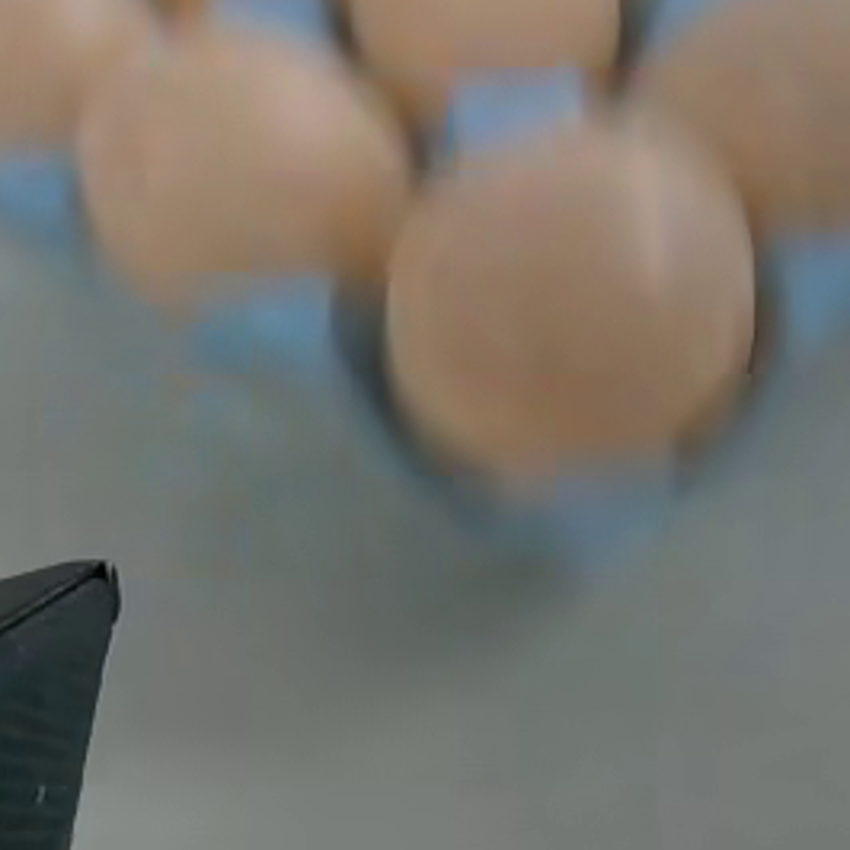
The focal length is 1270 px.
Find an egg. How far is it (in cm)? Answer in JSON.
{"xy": [570, 273], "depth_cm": 13.4}
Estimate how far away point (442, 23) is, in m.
0.168
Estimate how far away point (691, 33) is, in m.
0.162
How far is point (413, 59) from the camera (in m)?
0.169
